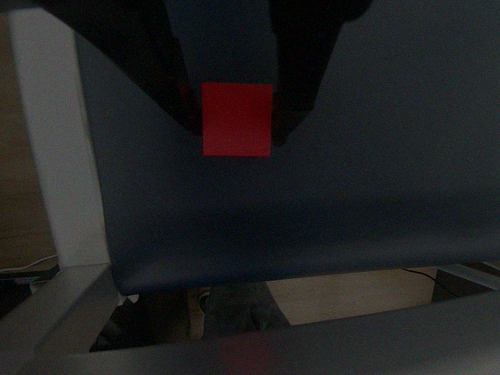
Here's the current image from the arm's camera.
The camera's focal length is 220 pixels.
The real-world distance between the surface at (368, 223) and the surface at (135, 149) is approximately 18.3 cm.
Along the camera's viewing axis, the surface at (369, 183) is 17.3 cm out.
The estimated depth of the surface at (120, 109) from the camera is 15.6 cm.
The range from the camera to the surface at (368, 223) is 17.3 cm.
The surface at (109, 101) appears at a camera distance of 15.6 cm.
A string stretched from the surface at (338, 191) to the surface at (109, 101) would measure 17.8 cm.
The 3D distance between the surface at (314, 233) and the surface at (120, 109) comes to 16.8 cm.
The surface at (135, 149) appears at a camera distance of 15.8 cm.
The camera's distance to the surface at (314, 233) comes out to 16.9 cm.
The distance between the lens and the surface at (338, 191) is 17.1 cm.
